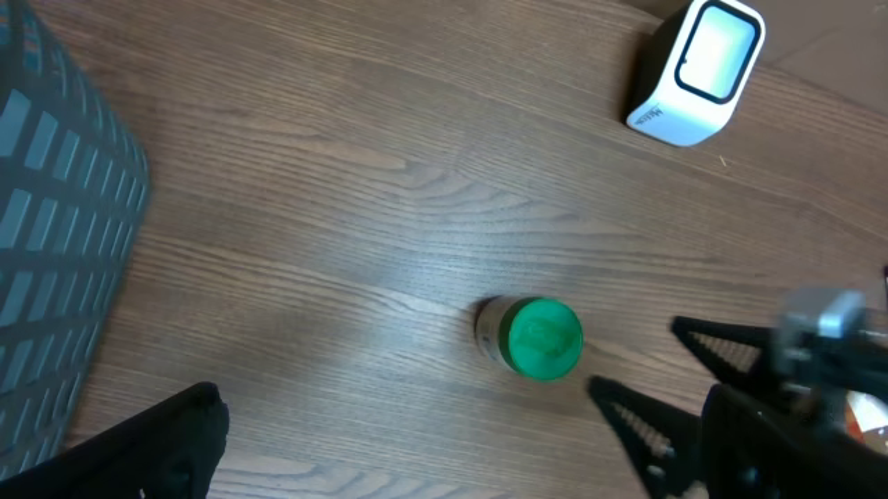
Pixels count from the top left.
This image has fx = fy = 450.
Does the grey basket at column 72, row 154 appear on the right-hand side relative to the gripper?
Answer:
No.
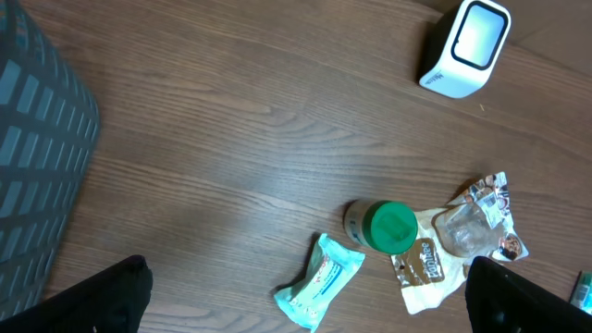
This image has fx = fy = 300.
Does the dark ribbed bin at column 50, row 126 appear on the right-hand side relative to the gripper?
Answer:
No.
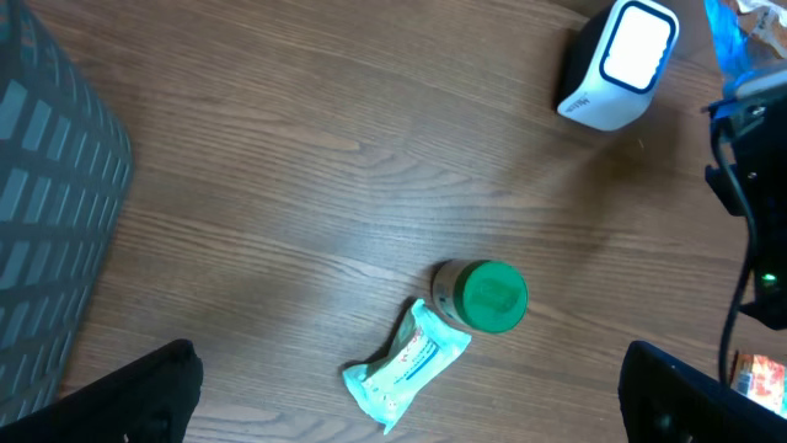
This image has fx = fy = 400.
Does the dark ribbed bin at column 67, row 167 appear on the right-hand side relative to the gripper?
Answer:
No.
